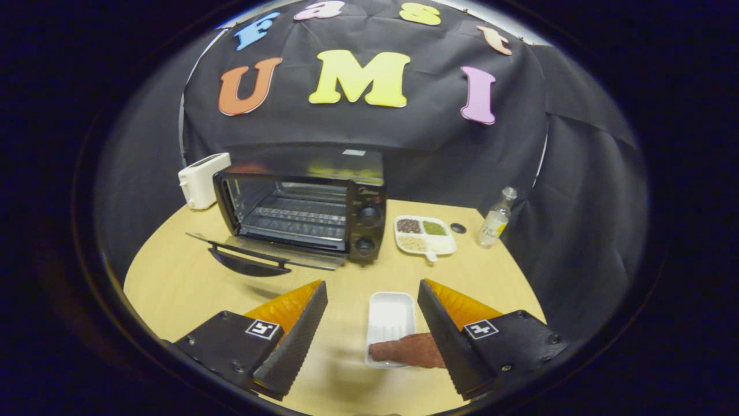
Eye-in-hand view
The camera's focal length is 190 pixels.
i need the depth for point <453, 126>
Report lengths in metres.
0.505 metres
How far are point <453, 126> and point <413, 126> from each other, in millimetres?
136 millimetres
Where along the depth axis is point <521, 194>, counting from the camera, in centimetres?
59.4 centimetres
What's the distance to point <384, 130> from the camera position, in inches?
20.6 inches
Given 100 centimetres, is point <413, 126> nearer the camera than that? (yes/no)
Yes
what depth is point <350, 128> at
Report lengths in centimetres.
52.1 centimetres
